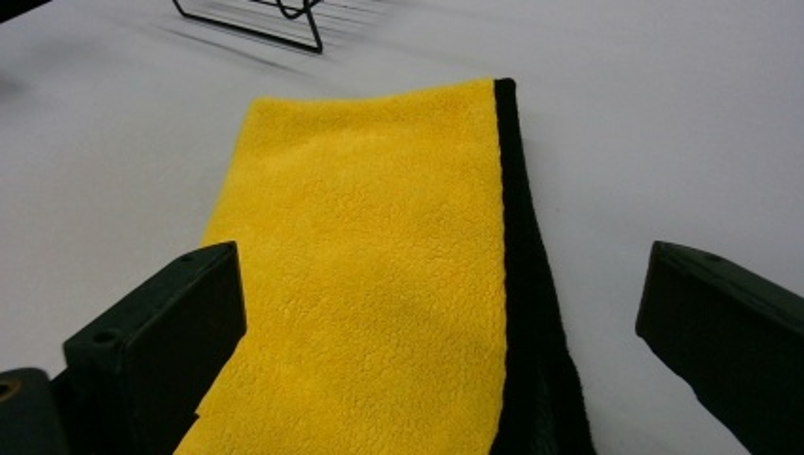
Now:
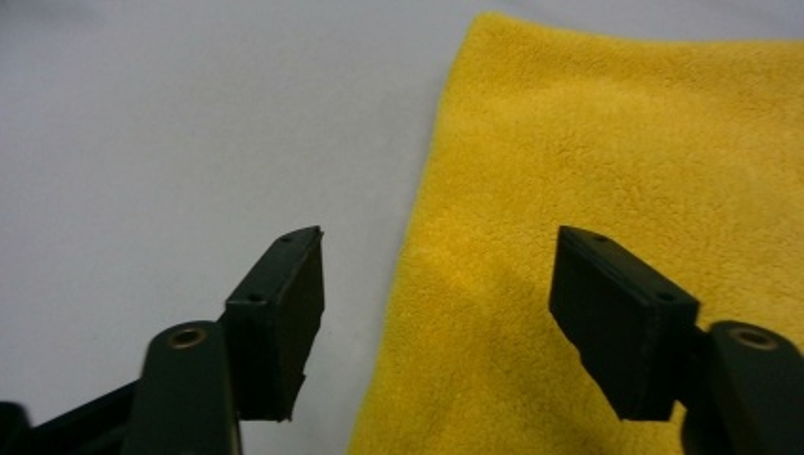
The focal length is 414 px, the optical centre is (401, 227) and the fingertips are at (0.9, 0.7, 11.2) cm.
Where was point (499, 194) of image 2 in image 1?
[255, 225]
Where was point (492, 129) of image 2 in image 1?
[258, 180]
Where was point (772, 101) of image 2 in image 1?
[451, 125]
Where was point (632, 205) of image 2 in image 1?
[346, 215]
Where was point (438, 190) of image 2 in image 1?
[212, 230]
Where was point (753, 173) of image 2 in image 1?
[433, 177]
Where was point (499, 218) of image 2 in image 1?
[252, 242]
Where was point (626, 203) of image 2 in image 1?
[343, 214]
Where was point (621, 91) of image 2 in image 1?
[357, 136]
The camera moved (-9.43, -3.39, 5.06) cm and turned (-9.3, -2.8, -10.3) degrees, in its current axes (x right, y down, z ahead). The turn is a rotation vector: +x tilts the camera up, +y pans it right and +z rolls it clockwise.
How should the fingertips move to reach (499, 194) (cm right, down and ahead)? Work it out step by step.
Same point in image 1: (255, 225)
Lens distortion: small
Without the rotation = (255, 225) rotated by (9.3, 2.8, 10.3) degrees = (284, 133)
Disparity in x = 284 − 499 = -215 px
Pixels from centre = 284 − 401 = -117 px
Depth = (focal length × move right − pixels from centre × move ahead) ÷ disparity = (414 × (-9.43) − (-117) × 5.06) ÷ (-215) = (-3904.02 − (-592.02)) ÷ (-215) = -3312 ÷ (-215) = 15.4 cm
Right of the camera = (x − centre x) × depth ÷ focal length = (499 − 401) × 15.4 ÷ 414 = 3.6 cm
Down from the camera = (y − centre y) × depth ÷ focal length = (194 − 227) × 15.4 ÷ 414 = -1.2 cm
From the fingertips = (right, down, depth) − fingertips = (3.6, -1.2, 15.4) − (0.9, 0.7, 11.2) = (2.7, -1.9, 4.2) cm
Between the fingers? no
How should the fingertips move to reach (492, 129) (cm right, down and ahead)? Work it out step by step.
Same point in image 1: (258, 180)
Lens distortion: small
Without the rotation = (258, 180) rotated by (9.3, 2.8, 10.3) degrees = (292, 88)
Disparity in x = 292 − 492 = -200 px
Pixels from centre = 292 − 401 = -109 px
Depth = (focal length × move right − pixels from centre × move ahead) ÷ disparity = (414 × (-9.43) − (-109) × 5.06) ÷ (-200) = (-3904.02 − (-551.54)) ÷ (-200) = -3352.48 ÷ (-200) = 16.8 cm
Right of the camera = (x − centre x) × depth ÷ focal length = (492 − 401) × 16.8 ÷ 414 = 3.7 cm
Down from the camera = (y − centre y) × depth ÷ focal length = (129 − 227) × 16.8 ÷ 414 = -4.0 cm
From the fingertips = (right, down, depth) − fingertips = (3.7, -4.0, 16.8) − (0.9, 0.7, 11.2) = (2.8, -4.7, 5.6) cm
Between the fingers? no
